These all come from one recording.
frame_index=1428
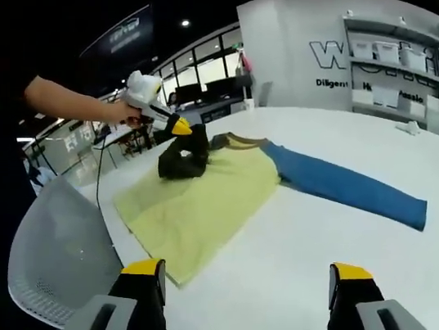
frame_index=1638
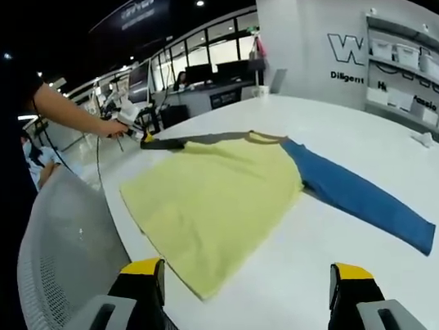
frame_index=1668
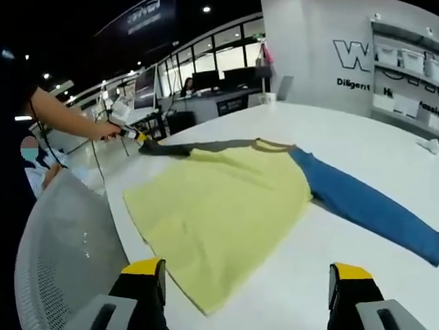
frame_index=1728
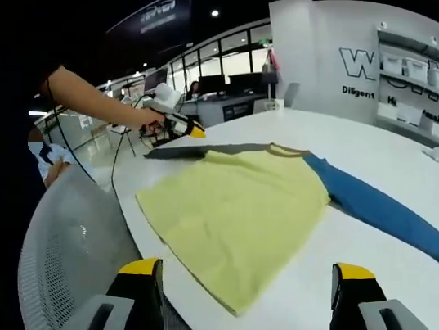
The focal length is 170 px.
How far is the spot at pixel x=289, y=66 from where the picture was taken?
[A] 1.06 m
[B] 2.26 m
[B] 2.26 m

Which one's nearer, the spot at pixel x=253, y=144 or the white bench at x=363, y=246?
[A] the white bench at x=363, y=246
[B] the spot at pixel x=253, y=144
[A] the white bench at x=363, y=246

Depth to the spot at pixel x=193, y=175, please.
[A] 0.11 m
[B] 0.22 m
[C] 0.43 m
[C] 0.43 m

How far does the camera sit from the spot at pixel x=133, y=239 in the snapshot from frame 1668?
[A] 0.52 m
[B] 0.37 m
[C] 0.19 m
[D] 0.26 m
[D] 0.26 m

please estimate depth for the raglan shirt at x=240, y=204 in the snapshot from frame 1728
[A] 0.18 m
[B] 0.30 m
[B] 0.30 m

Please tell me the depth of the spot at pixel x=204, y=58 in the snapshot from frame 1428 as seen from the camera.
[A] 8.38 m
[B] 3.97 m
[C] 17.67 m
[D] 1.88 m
[B] 3.97 m

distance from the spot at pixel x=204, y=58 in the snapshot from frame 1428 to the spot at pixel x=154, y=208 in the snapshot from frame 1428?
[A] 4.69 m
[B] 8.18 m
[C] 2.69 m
[A] 4.69 m

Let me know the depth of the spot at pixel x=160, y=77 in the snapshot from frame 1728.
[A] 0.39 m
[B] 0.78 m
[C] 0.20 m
[B] 0.78 m

